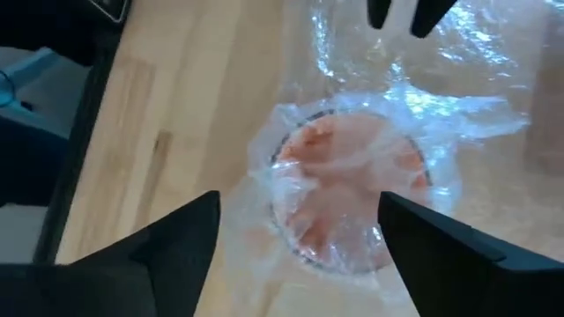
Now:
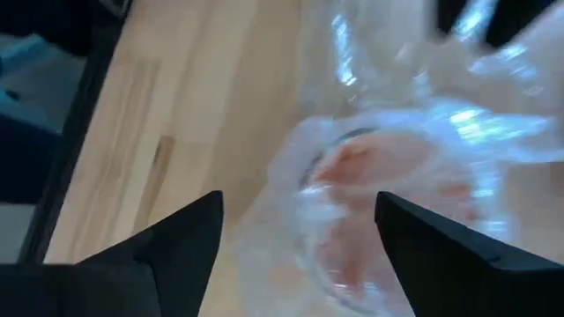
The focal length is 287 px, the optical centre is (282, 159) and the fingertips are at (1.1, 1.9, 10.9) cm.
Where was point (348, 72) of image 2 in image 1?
[327, 65]
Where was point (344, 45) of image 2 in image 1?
[322, 41]
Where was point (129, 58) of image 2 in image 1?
[128, 61]
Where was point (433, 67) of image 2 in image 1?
[406, 57]
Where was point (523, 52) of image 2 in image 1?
[488, 41]
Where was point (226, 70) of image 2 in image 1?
[215, 68]
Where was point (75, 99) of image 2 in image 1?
[80, 104]
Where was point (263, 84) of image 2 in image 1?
[249, 80]
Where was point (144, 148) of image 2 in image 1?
[144, 143]
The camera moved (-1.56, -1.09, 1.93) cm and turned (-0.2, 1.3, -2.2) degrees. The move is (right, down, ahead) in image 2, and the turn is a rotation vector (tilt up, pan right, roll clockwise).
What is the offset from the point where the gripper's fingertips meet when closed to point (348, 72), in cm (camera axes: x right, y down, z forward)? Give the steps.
Same point in image 1: (327, 65)
Lens distortion: small
With the camera's turn undone = (327, 65) rotated by (0.2, -1.3, 2.2) degrees = (324, 66)
Parallax in x = 324 - 348 = -24 px
Pixels from centre = 324 - 282 = 42 px
Depth = (focal length * move right - pixels from centre * move ahead) / parallax = (287 * (-1.56) - 42 * 1.93) / (-24) = (-447.72 - 81.06) / (-24) = -528.78 / (-24) = 22.0 cm
Right of the camera = (x - centre x) * depth / focal length = (348 - 282) * 22.0 / 287 = 5.1 cm
Down from the camera = (y - centre y) * depth / focal length = (72 - 159) * 22.0 / 287 = -6.7 cm
From the fingertips = (right, down, depth) - fingertips = (5.1, -6.7, 22.0) - (1.1, 1.9, 10.9) = (4.0, -8.6, 11.1) cm
Would closing now pinch that exact spot? no
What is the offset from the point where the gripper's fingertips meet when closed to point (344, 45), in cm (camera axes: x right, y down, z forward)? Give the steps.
Same point in image 1: (322, 41)
Lens distortion: small
With the camera's turn undone = (322, 41) rotated by (0.2, -1.3, 2.2) degrees = (320, 42)
Parallax in x = 320 - 344 = -24 px
Pixels from centre = 320 - 282 = 38 px
Depth = (focal length * move right - pixels from centre * move ahead) / parallax = (287 * (-1.56) - 38 * 1.93) / (-24) = (-447.72 - 73.34) / (-24) = -521.06 / (-24) = 21.7 cm
Right of the camera = (x - centre x) * depth / focal length = (344 - 282) * 21.7 / 287 = 4.7 cm
Down from the camera = (y - centre y) * depth / focal length = (45 - 159) * 21.7 / 287 = -8.6 cm
From the fingertips = (right, down, depth) - fingertips = (4.7, -8.6, 21.7) - (1.1, 1.9, 10.9) = (3.6, -10.5, 10.8) cm
Would closing now pinch that exact spot? no
